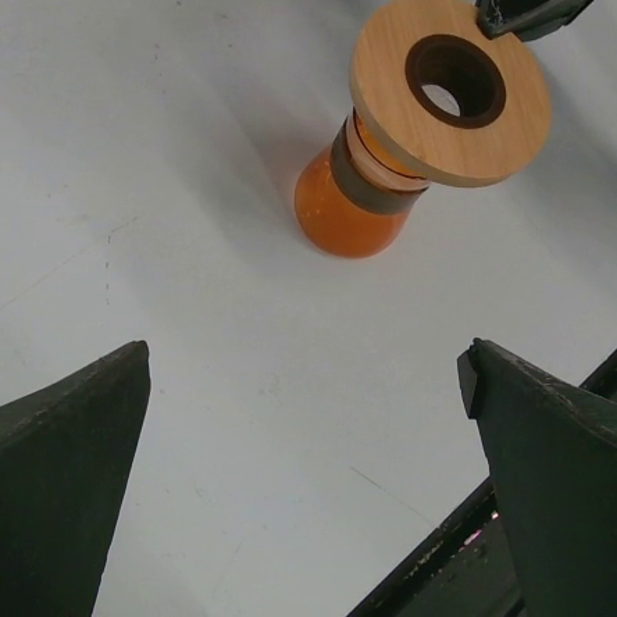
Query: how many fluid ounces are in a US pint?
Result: There are 16 US fluid ounces in a US pint.
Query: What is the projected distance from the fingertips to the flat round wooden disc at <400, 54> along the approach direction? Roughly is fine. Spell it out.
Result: twenty-one centimetres
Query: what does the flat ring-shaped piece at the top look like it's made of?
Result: It looks like light-coloured wood, with a darker brown rim around the hole.
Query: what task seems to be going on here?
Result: A disc with a hole seems to be getting put onto or taken off an orange object, though which one isn't clear from a single frame.
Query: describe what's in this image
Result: A wrist or gripper camera view of a scuffed pale surface, with two dark gripper fingers at the lower sides, an orange rounded object with a holed wooden disc over it near the top, and a dark edge at the lower right.
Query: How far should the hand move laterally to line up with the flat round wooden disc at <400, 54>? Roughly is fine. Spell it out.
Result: right by five centimetres
